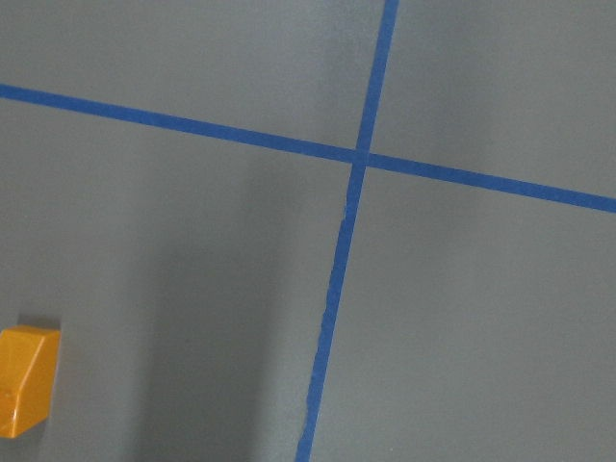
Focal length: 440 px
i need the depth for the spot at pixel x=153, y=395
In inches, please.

12.5 in

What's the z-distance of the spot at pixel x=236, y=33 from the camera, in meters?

0.324 m

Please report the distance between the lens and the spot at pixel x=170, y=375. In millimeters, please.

319 mm

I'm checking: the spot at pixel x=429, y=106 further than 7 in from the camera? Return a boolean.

true

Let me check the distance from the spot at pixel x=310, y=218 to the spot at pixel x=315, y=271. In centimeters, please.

3.8 cm

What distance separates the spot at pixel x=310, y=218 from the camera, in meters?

0.320 m

